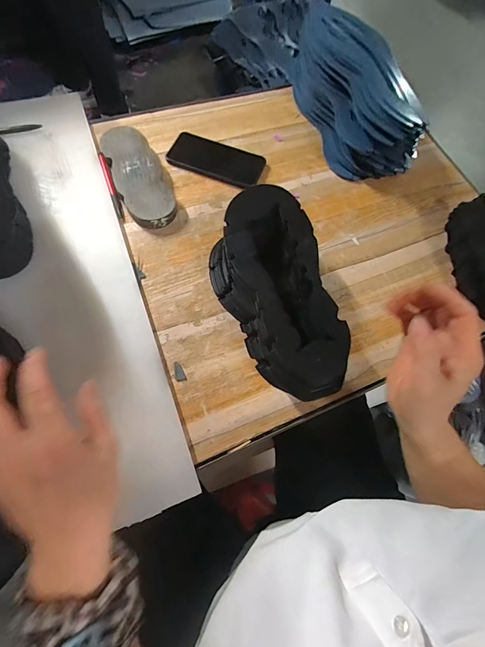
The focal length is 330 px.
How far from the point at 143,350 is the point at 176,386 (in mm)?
65

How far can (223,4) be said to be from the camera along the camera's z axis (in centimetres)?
165.9

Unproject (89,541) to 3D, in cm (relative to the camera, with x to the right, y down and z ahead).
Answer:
(-11.1, 15.8, 24.1)

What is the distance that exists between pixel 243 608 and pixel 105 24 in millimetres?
2149

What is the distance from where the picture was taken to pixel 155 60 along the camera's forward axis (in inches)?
65.08

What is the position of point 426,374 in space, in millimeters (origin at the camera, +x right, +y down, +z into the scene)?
(144, 40, 253)

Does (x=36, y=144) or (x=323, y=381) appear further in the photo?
(x=36, y=144)

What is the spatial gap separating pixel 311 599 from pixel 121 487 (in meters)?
0.161

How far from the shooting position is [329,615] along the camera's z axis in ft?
0.686

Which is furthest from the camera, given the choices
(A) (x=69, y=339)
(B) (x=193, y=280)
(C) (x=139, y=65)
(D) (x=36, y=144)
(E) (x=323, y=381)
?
(C) (x=139, y=65)

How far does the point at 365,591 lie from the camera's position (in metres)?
0.225

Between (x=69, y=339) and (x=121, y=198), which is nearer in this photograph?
(x=69, y=339)

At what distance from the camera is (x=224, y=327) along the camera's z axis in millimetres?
460

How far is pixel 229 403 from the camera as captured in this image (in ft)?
1.368

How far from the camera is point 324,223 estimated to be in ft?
1.777

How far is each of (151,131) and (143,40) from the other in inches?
57.86

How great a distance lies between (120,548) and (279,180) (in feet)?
1.835

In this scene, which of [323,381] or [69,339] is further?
[69,339]

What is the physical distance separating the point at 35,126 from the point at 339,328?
592 millimetres

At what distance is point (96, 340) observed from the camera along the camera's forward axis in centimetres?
43.2

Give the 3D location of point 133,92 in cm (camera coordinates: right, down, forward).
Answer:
(-55.1, -116.9, 170.6)

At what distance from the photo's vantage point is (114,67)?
65.10 inches

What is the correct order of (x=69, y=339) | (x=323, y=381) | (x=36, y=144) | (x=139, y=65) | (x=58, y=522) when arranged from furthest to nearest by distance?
(x=139, y=65), (x=36, y=144), (x=69, y=339), (x=323, y=381), (x=58, y=522)
